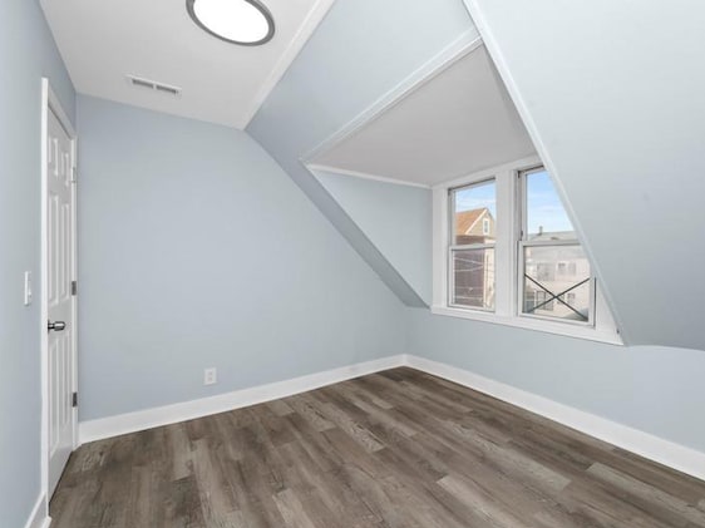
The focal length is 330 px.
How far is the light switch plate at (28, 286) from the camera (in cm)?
137.7
